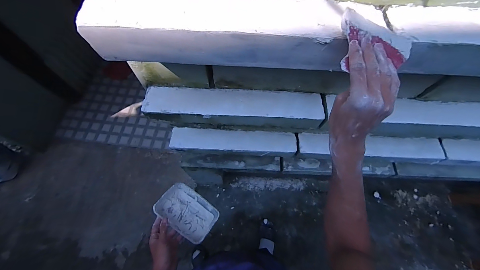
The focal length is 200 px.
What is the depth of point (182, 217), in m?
0.582
